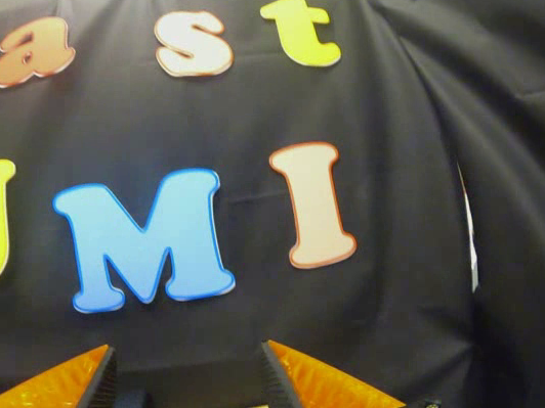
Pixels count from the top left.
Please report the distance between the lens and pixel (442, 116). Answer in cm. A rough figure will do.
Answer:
82 cm
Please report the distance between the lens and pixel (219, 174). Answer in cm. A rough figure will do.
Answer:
68 cm
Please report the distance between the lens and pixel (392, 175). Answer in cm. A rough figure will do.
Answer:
78 cm
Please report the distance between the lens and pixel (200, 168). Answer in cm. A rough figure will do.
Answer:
66 cm
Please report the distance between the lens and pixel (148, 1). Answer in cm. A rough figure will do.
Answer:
69 cm
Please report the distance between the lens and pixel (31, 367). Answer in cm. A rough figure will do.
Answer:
49 cm
